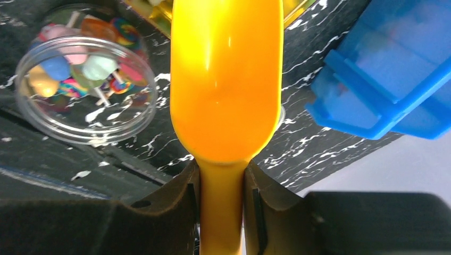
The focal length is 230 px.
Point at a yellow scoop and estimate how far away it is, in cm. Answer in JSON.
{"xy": [227, 36], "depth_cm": 12.6}
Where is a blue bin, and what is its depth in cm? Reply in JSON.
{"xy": [381, 85], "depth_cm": 22.3}
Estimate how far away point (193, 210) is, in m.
0.099
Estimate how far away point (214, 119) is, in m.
0.129
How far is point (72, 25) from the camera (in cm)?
15.1
